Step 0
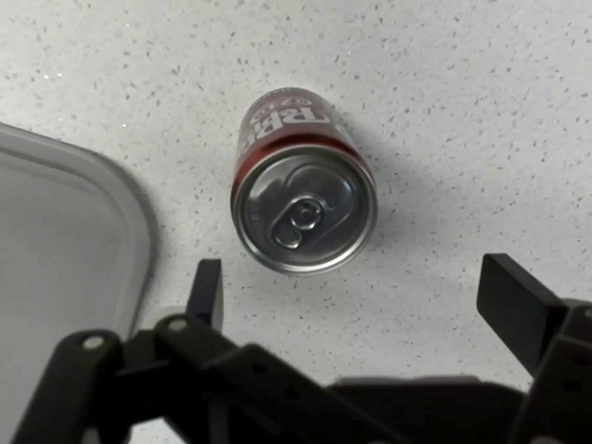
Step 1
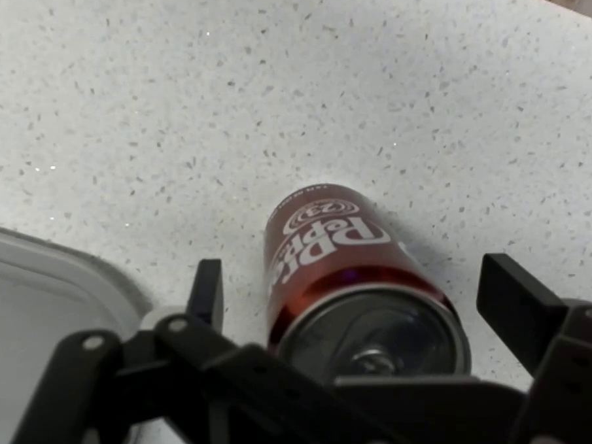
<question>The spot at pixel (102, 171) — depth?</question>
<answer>The depth is 21.2 centimetres.</answer>
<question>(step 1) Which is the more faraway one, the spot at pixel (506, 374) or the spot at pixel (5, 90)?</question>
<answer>Probably the spot at pixel (506, 374).</answer>
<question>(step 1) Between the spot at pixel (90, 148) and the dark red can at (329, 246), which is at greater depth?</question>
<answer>The spot at pixel (90, 148), it's more distant.</answer>
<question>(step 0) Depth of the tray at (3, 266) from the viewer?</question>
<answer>29.0 centimetres, roughly.</answer>
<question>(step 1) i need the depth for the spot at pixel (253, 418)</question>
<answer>Approximately 8.4 centimetres.</answer>
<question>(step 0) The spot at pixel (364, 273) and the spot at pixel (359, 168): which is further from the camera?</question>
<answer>The spot at pixel (364, 273) is deeper.</answer>
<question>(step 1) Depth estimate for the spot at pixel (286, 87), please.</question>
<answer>The camera is 20.8 centimetres from the spot at pixel (286, 87).</answer>
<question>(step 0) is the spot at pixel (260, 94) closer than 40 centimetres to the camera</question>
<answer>yep</answer>
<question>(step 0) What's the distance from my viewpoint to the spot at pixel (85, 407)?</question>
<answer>Depth: 8.3 centimetres.</answer>
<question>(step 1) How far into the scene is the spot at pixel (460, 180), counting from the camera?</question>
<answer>About 22.8 centimetres.</answer>
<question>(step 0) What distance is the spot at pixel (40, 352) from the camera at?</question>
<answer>Depth: 32.0 centimetres.</answer>
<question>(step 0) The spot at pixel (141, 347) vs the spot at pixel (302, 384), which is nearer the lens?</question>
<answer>The spot at pixel (302, 384) is closer.</answer>
